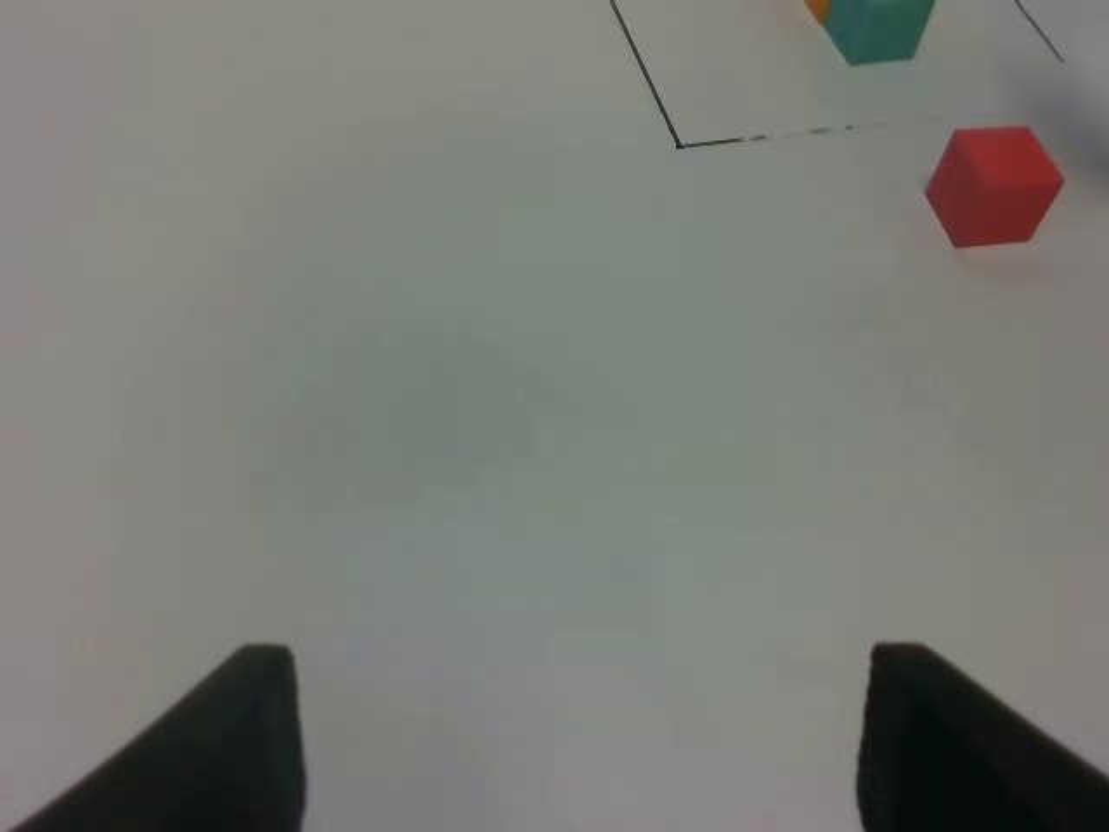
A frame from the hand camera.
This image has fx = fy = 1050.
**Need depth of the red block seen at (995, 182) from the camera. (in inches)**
18.4 in.

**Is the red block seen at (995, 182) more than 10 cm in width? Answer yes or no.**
No

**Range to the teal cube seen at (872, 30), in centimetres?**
About 55.9 cm from the camera.

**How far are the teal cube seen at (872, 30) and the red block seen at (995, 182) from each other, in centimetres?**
Just about 13.8 cm.

